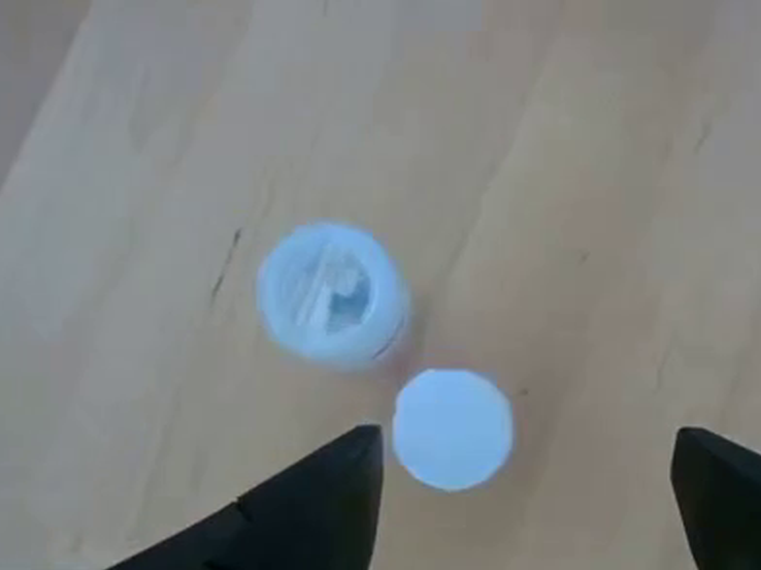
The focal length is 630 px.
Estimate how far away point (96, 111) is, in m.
0.198
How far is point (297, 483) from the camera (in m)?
0.082
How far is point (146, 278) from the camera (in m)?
0.196
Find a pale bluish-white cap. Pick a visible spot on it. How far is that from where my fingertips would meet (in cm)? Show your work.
Where the fingertips would meet: pixel (529, 464), depth ≈ 11.0 cm
Pale bluish-white cap: pixel (455, 415), depth ≈ 13.7 cm
Ahead = object depth − fingertip depth = 13.7 − 11.0 = 2.7 cm
Right of the fingertips ≈ -1.4 cm
Down from the fingertips ≈ -0.6 cm
Distance = √(ahead² + right² + down²) = √(2.7² + (-1.4)² + (-0.6)²) = 3.1 cm
